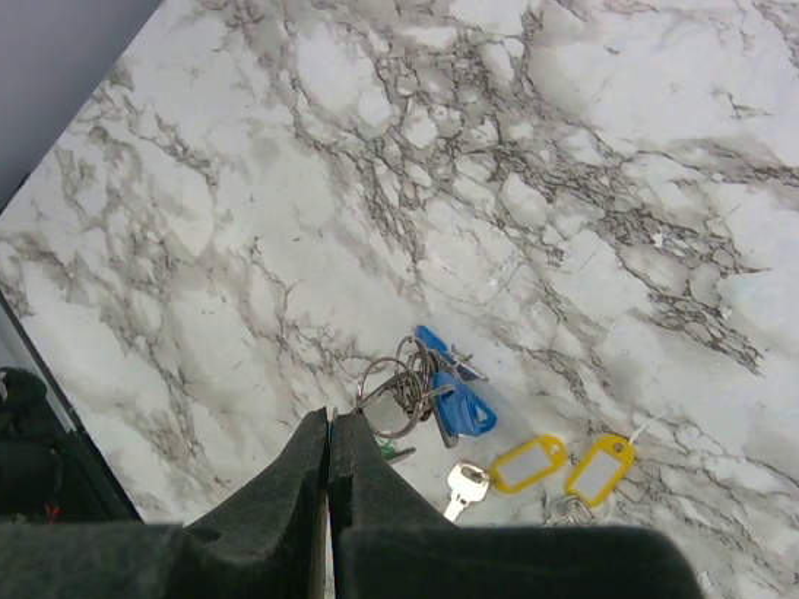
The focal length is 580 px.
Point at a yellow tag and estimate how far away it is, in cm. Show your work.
Position in the image: (530, 462)
Edges: (492, 482), (562, 446)
Size in the image = √((562 − 492)² + (482 − 446)²) = 79 px
True size ≈ 4.7 cm
Depth = focal length × true size ÷ size in the image = 580 × 4.7 ÷ 79 = 34.5 cm
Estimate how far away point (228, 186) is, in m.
0.46
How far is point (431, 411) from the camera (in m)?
0.37
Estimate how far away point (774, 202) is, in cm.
31.6
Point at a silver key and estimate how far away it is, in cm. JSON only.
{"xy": [469, 481], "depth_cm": 35.8}
